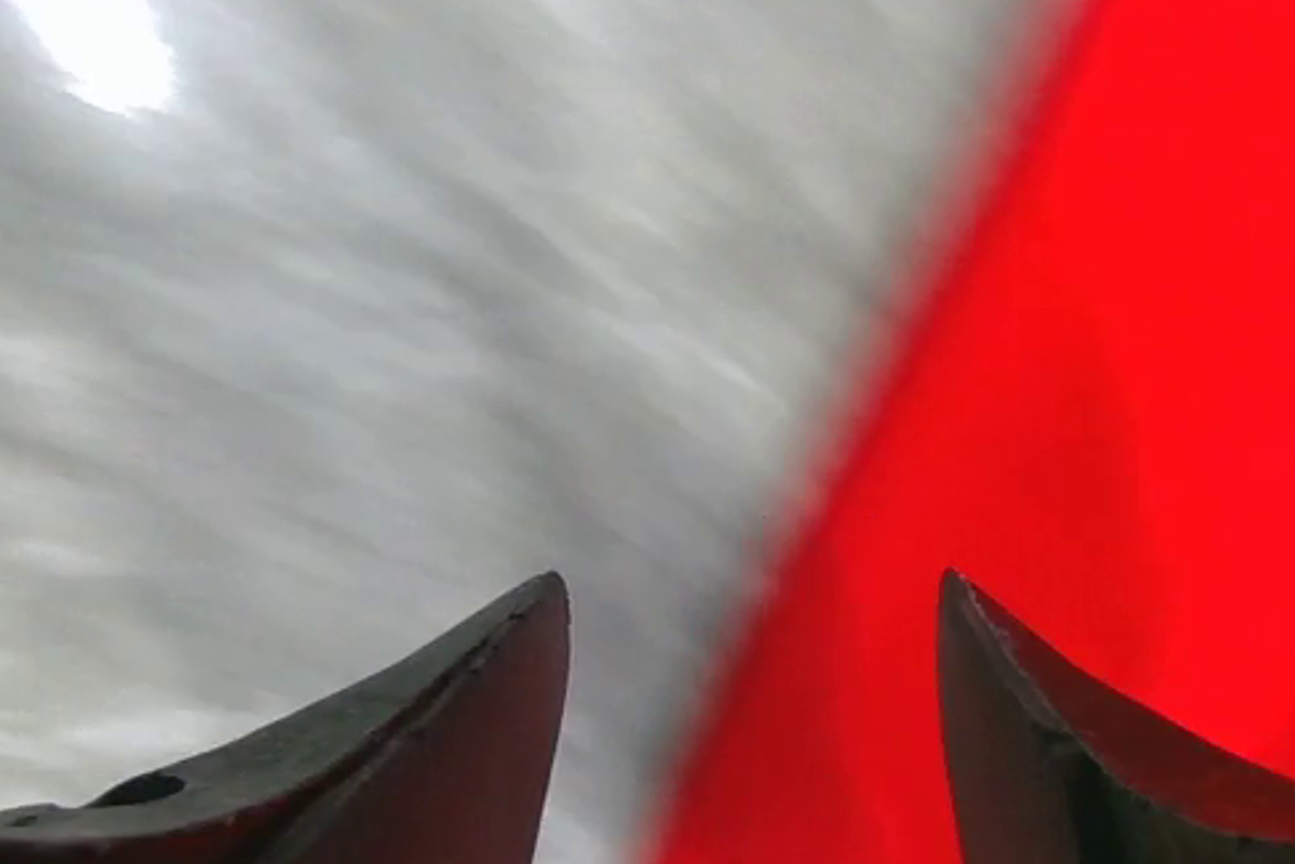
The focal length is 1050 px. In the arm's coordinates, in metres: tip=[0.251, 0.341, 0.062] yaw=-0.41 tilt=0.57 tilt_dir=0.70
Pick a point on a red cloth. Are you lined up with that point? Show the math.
Red cloth: pixel (1245, 394)
Where the gripper would land: (683, 475)
Error right in the picture ~ 0.118 m
Error up in the picture ~ 0.008 m
Picture right, in the arm's axes = (cos(yaw), sin(yaw)) = (cos(-0.41), sin(-0.41)) = (0.917, -0.399)
Picture up, in the arm's axes = (-sin(yaw), cos(yaw)) = (0.399, 0.917)
Move = error right * picture right + error up * picture up = 0.118 * (0.917, -0.399) + 0.008 * (0.399, 0.917) = (0.111, -0.040) m
New position = tip + move = (0.251, 0.341) + (0.111, -0.040) = (0.362, 0.301) m
Length of the move = sqrt(0.111**2 + (-0.040)**2) = 0.118 m
Lined up (within 0.02 m)? 0.118 >= 0.02, so no
